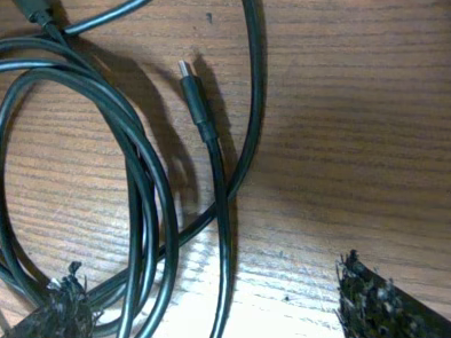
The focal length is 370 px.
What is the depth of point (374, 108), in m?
0.129
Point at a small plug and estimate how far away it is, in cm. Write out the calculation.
Pixel: (191, 86)
Endpoints: (183, 61), (210, 140)
Size in pixels = √((210 − 183)² + (140 − 61)²) = 83 px
Real size ≈ 3.3 cm
Distance = focal length × real size / size in pixels = 370 × 3.3 / 83 = 14.7 cm
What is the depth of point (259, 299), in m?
0.141
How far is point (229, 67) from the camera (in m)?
0.143
